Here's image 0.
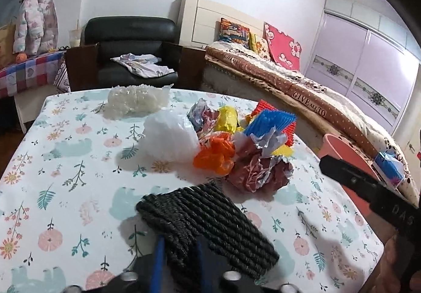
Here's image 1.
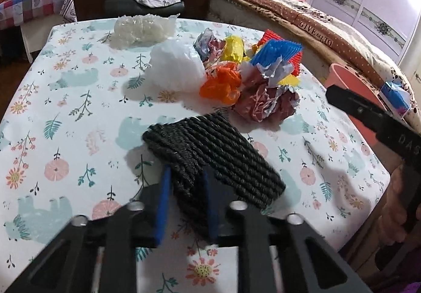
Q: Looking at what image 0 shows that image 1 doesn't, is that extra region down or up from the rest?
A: up
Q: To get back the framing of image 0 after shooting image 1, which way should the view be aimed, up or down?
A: up
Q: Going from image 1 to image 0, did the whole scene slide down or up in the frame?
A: down
